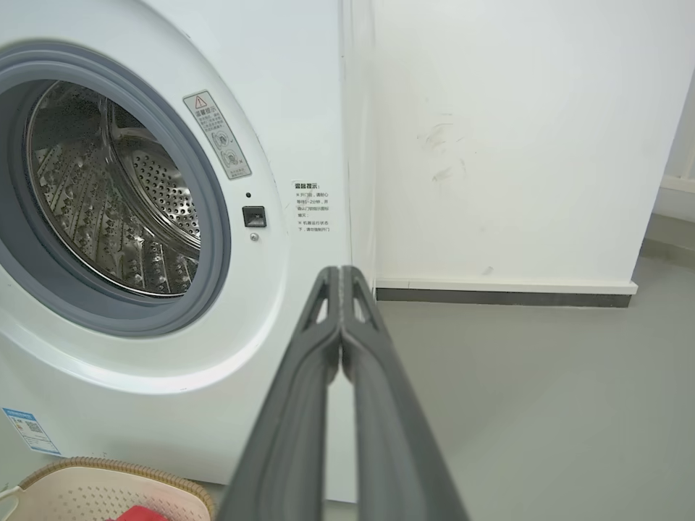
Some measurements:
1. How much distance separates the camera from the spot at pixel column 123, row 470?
The distance between the lens and the spot at pixel column 123, row 470 is 47.2 centimetres.
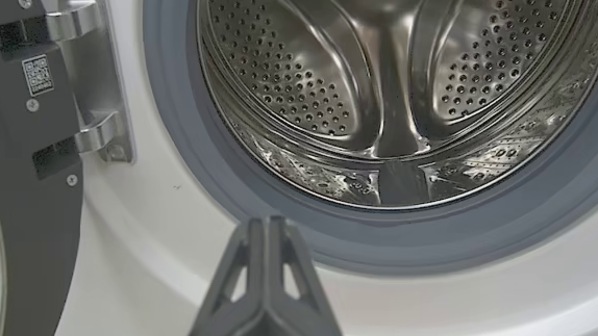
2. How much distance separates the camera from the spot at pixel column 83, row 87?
The distance between the lens and the spot at pixel column 83, row 87 is 36.2 centimetres.
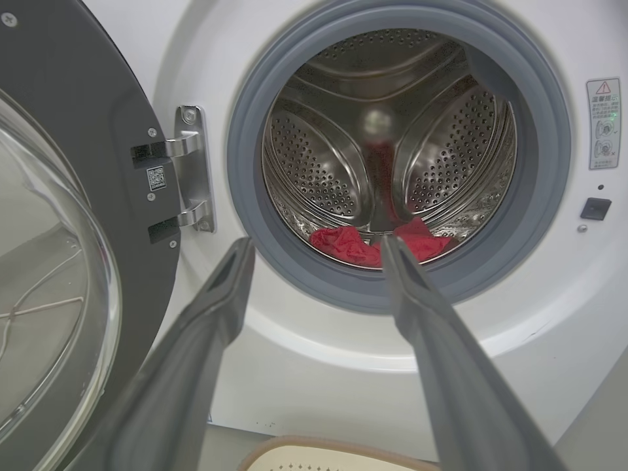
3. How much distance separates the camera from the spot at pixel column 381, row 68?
The distance between the lens and the spot at pixel column 381, row 68 is 61.7 centimetres.
